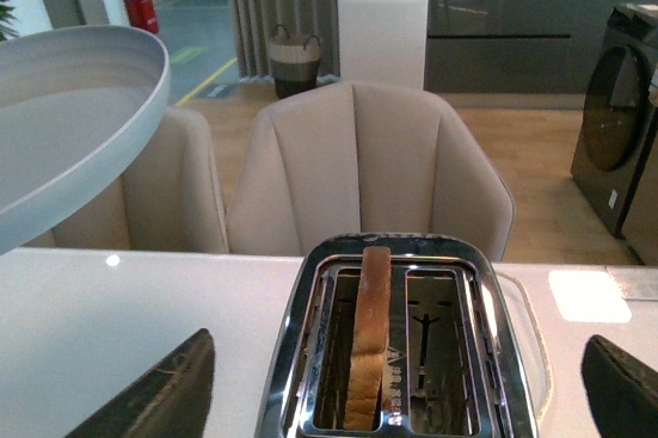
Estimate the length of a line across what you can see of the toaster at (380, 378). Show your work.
Real size ≈ 15.0 cm
Endpoints: (268, 378), (524, 378)
Size in pixels = 524 - 268 = 256 px
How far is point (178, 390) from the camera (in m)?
0.081
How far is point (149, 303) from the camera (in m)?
0.641
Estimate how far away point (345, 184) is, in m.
0.874
